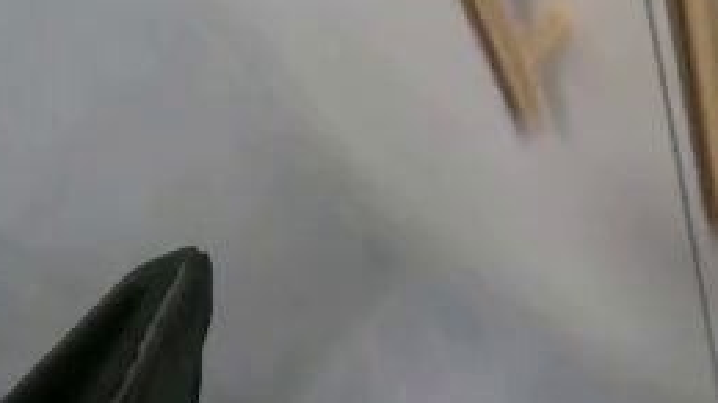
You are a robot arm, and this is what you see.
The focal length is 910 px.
distance between pixel (285, 374) and pixel (399, 291) (mm) ... 145
greater camera distance (pixel (313, 178), pixel (84, 9)) ... pixel (313, 178)
real distance pixel (191, 97) to pixel (410, 313) (mm) ... 365
pixel (399, 291) distance from viewpoint (mm) ... 951
estimated depth of pixel (103, 45) (mm) ... 641
